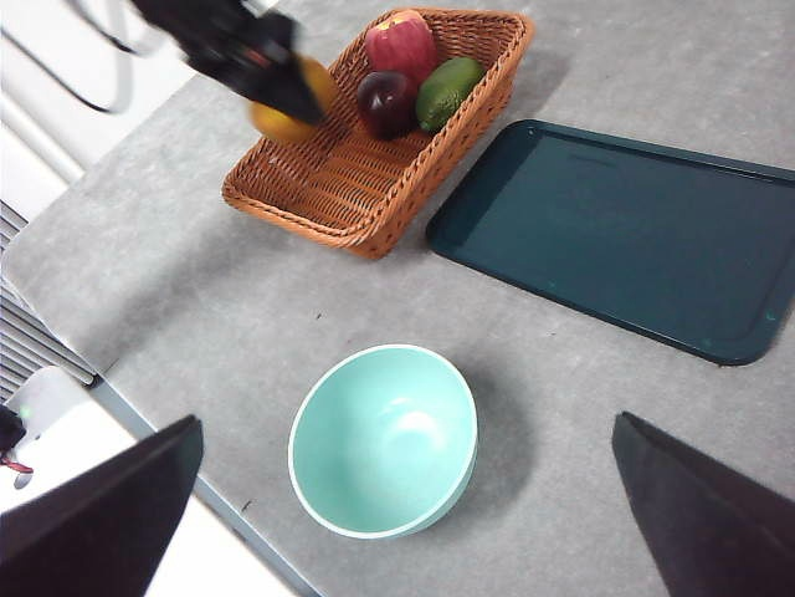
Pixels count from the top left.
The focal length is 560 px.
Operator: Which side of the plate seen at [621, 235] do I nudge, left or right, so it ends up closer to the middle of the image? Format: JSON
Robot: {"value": "right"}
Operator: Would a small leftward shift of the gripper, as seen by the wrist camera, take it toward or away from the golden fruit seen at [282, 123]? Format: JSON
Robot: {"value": "toward"}
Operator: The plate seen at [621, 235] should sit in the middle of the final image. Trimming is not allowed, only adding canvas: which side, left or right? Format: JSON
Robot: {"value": "right"}
